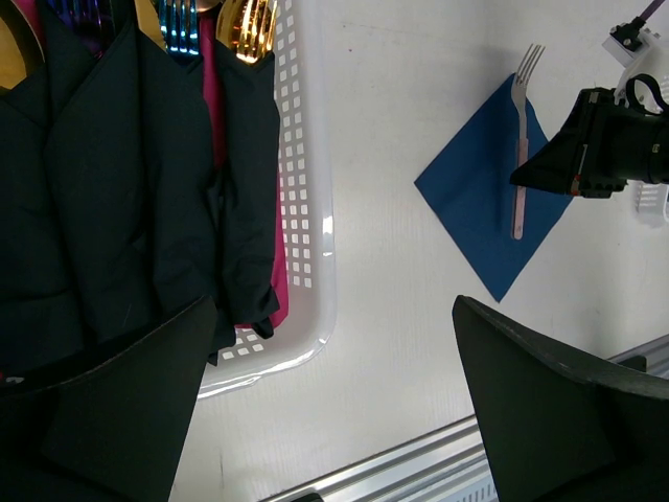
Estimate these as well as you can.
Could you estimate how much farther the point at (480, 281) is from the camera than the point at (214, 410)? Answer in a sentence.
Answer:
Along the optical axis, the point at (480, 281) is offset behind the point at (214, 410) by 13.6 cm.
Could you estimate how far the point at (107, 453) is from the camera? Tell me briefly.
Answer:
The depth of the point at (107, 453) is 8.2 cm.
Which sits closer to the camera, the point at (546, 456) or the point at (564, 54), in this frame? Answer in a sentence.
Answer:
Measured from the camera, the closer of the point at (546, 456) and the point at (564, 54) is the point at (546, 456).
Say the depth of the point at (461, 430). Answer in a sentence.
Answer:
The camera sees the point at (461, 430) at a depth of 50.0 cm.
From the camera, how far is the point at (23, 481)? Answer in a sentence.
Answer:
Seen from the camera, the point at (23, 481) lies at a depth of 6.4 cm.
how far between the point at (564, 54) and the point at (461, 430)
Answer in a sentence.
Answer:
The Euclidean distance from the point at (564, 54) to the point at (461, 430) measures 49.5 cm.
